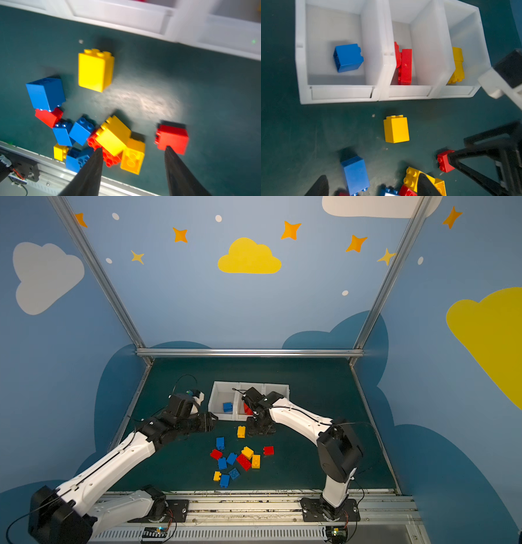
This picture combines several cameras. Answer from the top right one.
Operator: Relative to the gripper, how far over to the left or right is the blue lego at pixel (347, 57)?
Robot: left 38 millimetres
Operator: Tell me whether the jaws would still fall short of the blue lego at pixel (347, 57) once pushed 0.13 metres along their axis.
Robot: yes
